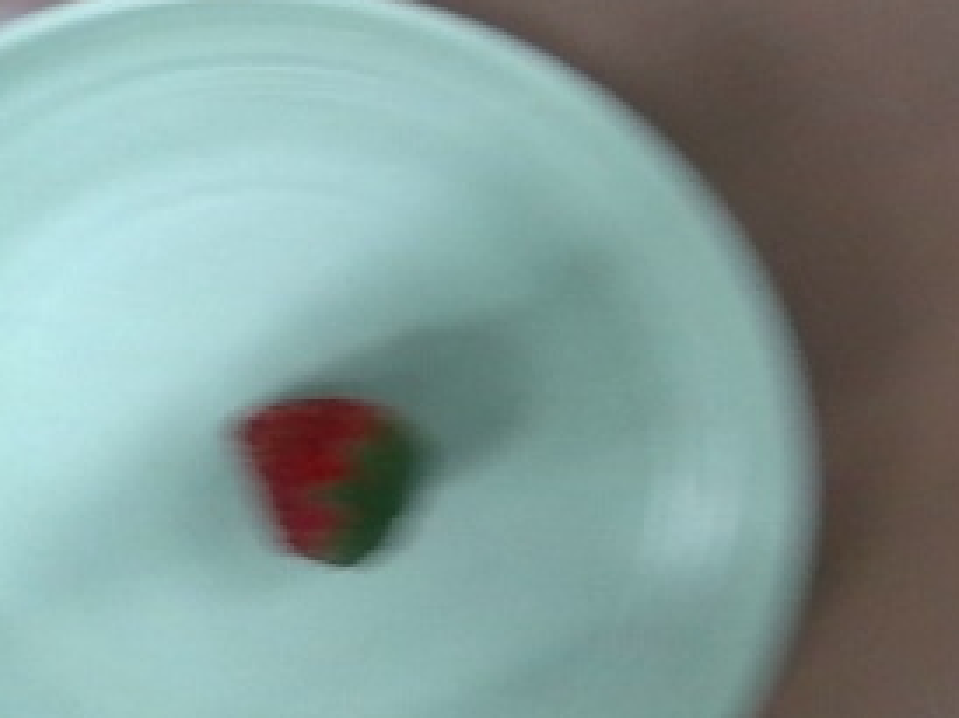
### Say someone nudges the strawberry @ 334,460 straight toward the middle of the picture. Would it slide right or left?
right

### Suppose a robot must pull the pale mint-green plate @ 148,215, not push it, so it lines up with the image centre. Which side of the pale mint-green plate @ 148,215 should the gripper hold, right or left?
right

### Would tapping the strawberry @ 334,460 from the left move it closer to the middle of the image?
yes

